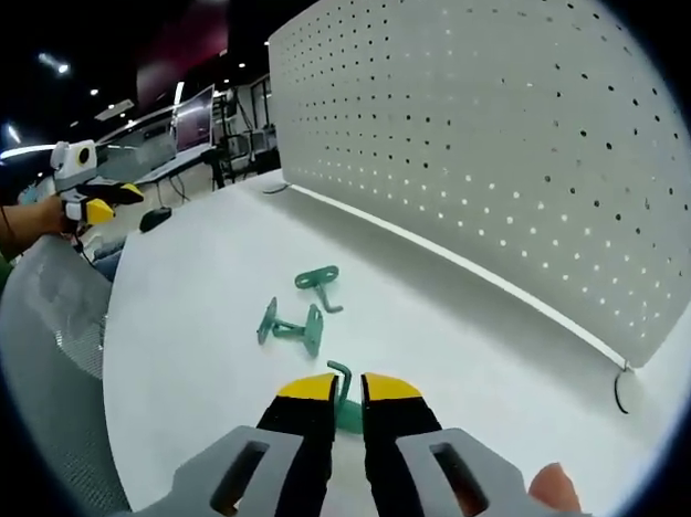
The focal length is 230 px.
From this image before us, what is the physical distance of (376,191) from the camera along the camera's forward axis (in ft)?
1.018

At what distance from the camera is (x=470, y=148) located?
180 mm

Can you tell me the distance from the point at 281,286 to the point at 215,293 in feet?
0.261

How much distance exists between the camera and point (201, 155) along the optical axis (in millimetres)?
618

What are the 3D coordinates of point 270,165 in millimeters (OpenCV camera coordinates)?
(-866, -1081, 2450)

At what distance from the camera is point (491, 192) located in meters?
0.184

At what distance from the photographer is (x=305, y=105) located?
1.096 ft

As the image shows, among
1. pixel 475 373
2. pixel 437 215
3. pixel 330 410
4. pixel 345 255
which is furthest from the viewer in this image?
pixel 345 255

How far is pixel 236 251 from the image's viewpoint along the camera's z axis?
29.9cm

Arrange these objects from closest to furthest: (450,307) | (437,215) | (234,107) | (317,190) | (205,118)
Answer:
1. (450,307)
2. (437,215)
3. (317,190)
4. (205,118)
5. (234,107)

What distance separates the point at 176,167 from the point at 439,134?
72.9 centimetres

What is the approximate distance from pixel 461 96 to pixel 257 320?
283mm

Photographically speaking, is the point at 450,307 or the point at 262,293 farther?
the point at 262,293

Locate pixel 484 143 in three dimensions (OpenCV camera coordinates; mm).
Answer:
(126, -106, 166)

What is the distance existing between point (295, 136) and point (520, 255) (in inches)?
16.25

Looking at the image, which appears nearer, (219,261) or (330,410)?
(330,410)

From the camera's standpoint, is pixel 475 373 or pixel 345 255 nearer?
pixel 475 373

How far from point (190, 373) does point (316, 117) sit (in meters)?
0.386

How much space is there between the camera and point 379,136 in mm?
257

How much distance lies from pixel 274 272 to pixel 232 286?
52 millimetres

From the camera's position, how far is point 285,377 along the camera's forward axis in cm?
15.2

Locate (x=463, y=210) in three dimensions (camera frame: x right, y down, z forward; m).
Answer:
(0.122, -0.051, 0.217)

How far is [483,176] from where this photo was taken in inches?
7.21
